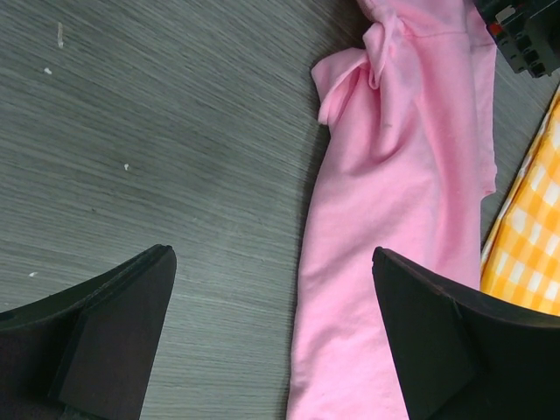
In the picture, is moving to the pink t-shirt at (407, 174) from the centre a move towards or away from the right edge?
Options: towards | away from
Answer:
towards
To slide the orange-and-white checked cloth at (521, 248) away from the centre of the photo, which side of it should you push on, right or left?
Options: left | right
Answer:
left
